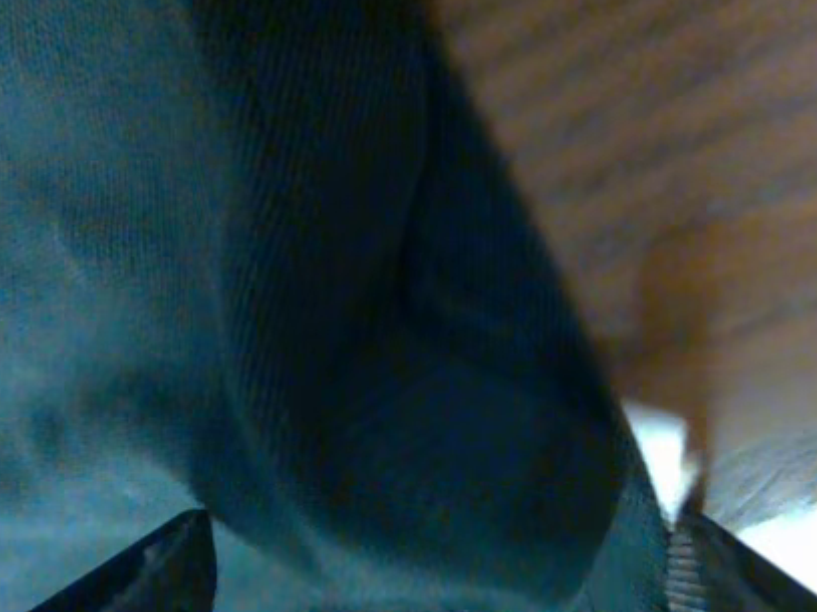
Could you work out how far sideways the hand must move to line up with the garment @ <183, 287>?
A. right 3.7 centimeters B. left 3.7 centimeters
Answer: B
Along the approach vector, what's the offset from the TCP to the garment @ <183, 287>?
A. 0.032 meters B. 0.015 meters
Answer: B
